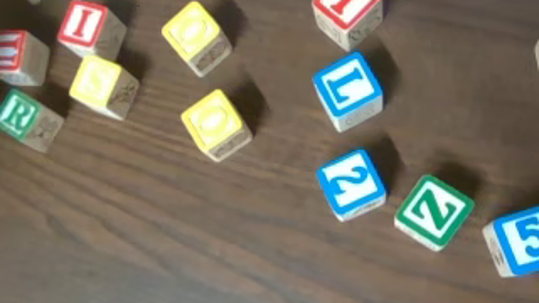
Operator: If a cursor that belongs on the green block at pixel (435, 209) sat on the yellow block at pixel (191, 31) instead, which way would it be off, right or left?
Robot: Left.
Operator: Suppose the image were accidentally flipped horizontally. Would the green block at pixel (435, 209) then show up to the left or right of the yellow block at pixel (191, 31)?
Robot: Left.
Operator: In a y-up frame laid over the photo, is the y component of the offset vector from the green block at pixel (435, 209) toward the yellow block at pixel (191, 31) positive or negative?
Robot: Positive.
